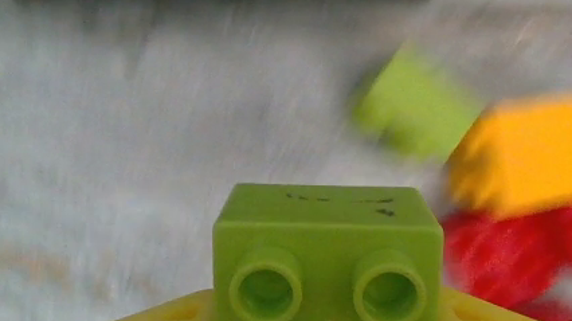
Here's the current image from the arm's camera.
[request] If the camera had to dodge the orange-yellow brick seen at 533,155, which way should it dodge, left or right?
[reply] Left.
[request] Looking through the back of a transparency of this image, is the lime green brick seen at 328,269 on the left or right of the orange-yellow brick seen at 533,155?
[reply] Right.
[request] A robot ignoring depth compares the image sizes of the lime green brick seen at 328,269 and the orange-yellow brick seen at 533,155. Would it underestimate or overestimate the true size of the lime green brick seen at 328,269 relative to the orange-yellow brick seen at 533,155?
[reply] Overestimate.
[request] If they were matching objects, which would take up fewer pixels in this wrist-camera shot, the lime green brick seen at 328,269 or the orange-yellow brick seen at 533,155?
[reply] The orange-yellow brick.
